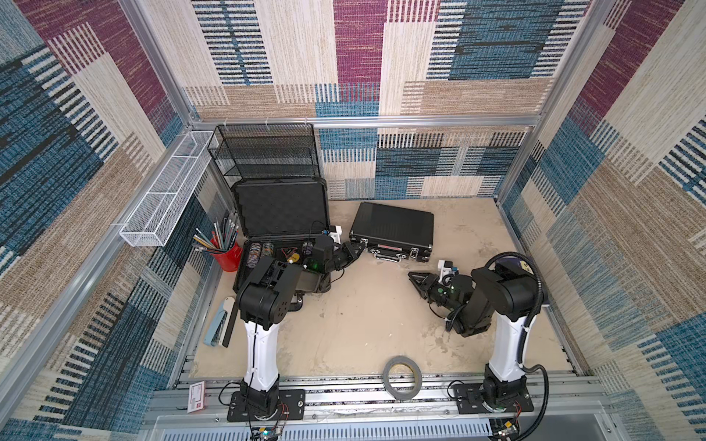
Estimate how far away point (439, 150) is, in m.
1.088
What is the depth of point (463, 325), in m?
0.764
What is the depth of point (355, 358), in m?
0.825
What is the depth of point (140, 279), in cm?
73.5
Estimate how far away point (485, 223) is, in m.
1.155
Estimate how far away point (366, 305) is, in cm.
93.5
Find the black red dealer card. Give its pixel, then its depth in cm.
(287, 251), 104.4 cm
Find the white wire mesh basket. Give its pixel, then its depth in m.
(153, 223), 0.714 m
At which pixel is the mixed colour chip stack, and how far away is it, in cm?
(253, 255), 100.5 cm
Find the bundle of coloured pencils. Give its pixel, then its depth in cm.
(220, 240), 97.7 cm
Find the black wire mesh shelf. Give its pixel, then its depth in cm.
(247, 152), 106.9 cm
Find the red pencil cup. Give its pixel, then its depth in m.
(229, 259), 0.947 m
